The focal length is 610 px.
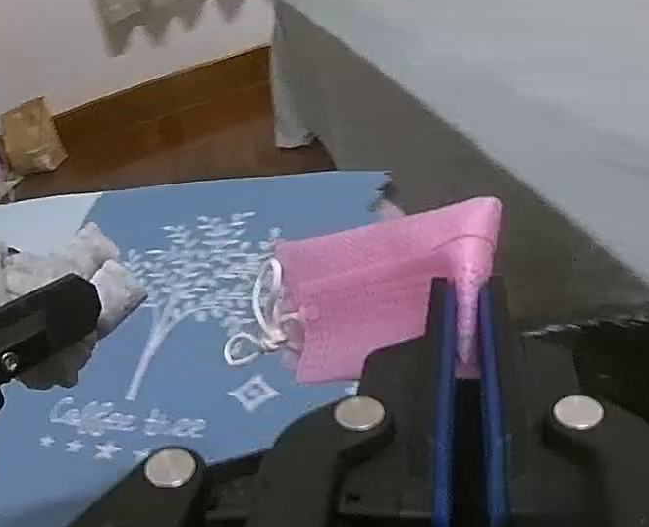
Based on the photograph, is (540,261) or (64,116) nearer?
(540,261)

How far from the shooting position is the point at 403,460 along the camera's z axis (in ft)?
0.264

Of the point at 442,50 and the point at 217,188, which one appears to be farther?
the point at 442,50

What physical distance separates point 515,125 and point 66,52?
1.966 meters

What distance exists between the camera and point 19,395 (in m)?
0.428

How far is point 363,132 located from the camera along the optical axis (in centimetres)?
122.1

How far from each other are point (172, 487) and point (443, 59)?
923 mm

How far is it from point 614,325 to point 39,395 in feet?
1.337

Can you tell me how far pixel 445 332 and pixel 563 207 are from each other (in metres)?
0.517

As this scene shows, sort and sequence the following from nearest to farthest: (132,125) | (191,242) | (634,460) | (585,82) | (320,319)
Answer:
(634,460) < (320,319) < (191,242) < (585,82) < (132,125)

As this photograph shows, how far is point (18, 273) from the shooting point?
0.167 metres

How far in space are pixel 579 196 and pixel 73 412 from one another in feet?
1.644

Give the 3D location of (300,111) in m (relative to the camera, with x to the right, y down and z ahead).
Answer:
(-0.079, -0.461, 1.812)

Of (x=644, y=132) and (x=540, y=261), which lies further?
(x=540, y=261)

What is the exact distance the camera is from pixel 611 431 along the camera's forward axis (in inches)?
2.88

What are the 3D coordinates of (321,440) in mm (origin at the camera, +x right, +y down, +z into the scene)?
(-1, 25, 82)

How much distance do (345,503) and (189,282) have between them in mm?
435

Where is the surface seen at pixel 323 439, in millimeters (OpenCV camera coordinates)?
(-1, 25, 82)

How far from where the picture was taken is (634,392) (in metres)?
0.324

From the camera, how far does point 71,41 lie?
2062 millimetres

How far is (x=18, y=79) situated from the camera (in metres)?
2.076

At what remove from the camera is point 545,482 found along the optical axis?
0.073m

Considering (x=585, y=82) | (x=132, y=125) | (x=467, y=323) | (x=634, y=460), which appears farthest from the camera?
(x=132, y=125)
